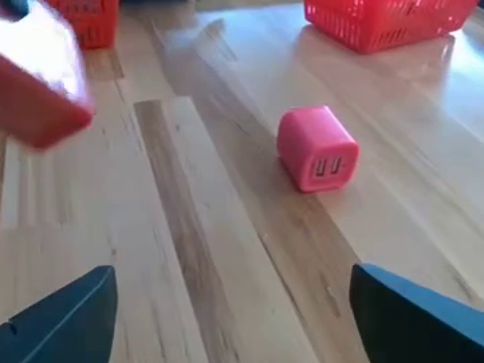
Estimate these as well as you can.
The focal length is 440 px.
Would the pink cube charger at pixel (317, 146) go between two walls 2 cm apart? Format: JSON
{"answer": false}

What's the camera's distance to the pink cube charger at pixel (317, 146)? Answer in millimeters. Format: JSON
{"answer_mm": 233}

